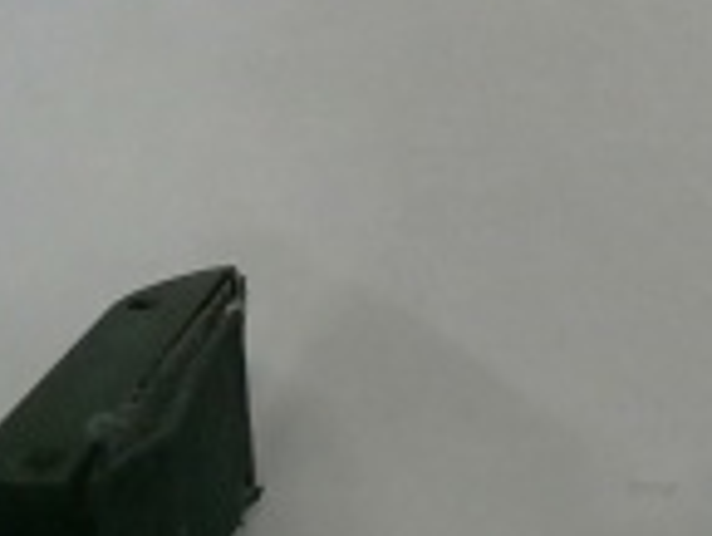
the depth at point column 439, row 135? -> 12.6 centimeters.
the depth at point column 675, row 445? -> 11.6 centimeters.
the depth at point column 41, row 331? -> 12.7 centimeters.
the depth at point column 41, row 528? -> 6.9 centimeters.
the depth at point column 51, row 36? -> 13.6 centimeters.
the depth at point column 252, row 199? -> 12.7 centimeters.
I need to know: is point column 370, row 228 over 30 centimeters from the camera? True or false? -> False.
